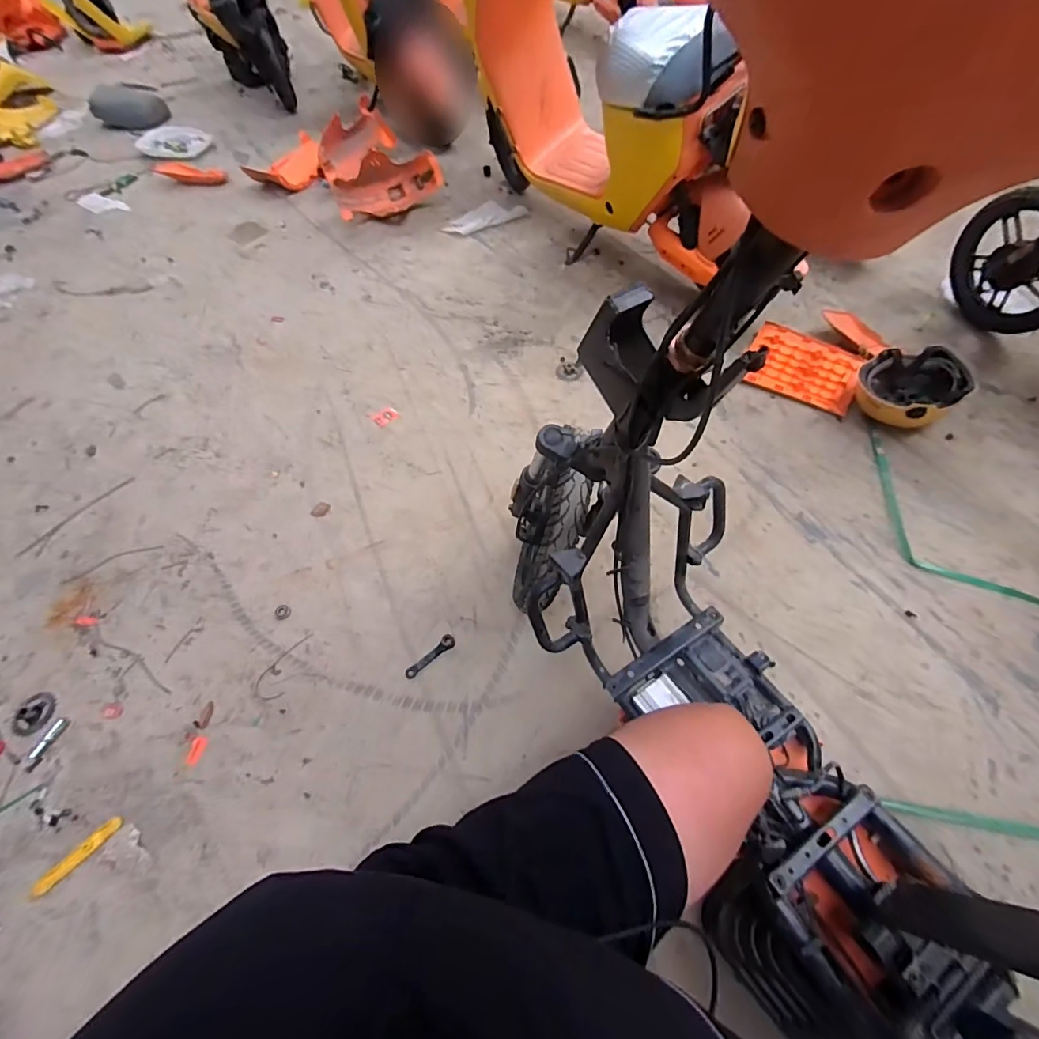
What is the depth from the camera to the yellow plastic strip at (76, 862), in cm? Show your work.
Edge pixels: (30, 896), (121, 820)
True span across the line of sight ≈ 21.8 cm
Span in the image = sqrt((121 - 30)^2 + (896 - 820)^2) = 119 px
Focal length ≈ 480 px
Depth = focal length * true span / span in the image = 480 * 21.8 / 119 = 87.9 cm
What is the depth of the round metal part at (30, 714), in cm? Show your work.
Edge pixels: (53, 694), (14, 734)
True span across the line of sight ≈ 11.9 cm
Span in the image = sqrt((53 - 14)^2 + (734 - 694)^2) = 56 px
Depth = focal length * true span / span in the image = 480 * 11.9 / 56 = 102.0 cm
